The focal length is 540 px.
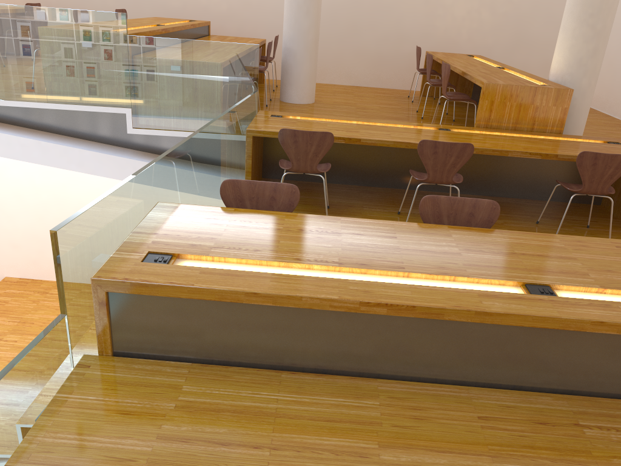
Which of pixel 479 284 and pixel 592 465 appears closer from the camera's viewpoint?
pixel 592 465

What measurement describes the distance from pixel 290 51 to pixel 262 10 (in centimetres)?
200

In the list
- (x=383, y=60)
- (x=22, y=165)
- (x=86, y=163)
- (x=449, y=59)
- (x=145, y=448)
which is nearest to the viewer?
(x=145, y=448)

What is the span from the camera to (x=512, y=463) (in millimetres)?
1608

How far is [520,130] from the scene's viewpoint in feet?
15.4

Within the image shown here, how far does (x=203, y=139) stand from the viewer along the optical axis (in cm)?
323

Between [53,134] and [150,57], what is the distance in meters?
1.25

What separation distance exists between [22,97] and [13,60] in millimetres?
308

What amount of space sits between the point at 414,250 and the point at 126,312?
1.14 metres

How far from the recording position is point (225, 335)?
74.8 inches

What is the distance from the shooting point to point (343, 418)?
1731mm

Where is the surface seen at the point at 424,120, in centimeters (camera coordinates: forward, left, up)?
(602, -127, 126)

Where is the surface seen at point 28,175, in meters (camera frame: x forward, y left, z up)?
(8.94, 4.70, 0.96)

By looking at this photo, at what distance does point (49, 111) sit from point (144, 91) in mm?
993

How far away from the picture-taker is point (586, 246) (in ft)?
7.83

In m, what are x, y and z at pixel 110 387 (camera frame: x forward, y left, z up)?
(1.79, 0.67, -0.51)

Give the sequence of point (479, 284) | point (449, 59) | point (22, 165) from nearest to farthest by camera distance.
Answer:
point (479, 284) → point (449, 59) → point (22, 165)

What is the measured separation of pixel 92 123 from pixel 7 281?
6067 mm

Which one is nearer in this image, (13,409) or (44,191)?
(13,409)

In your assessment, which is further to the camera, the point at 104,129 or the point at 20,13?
the point at 104,129

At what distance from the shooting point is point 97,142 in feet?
16.4

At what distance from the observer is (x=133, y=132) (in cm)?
475

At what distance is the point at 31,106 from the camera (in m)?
4.63
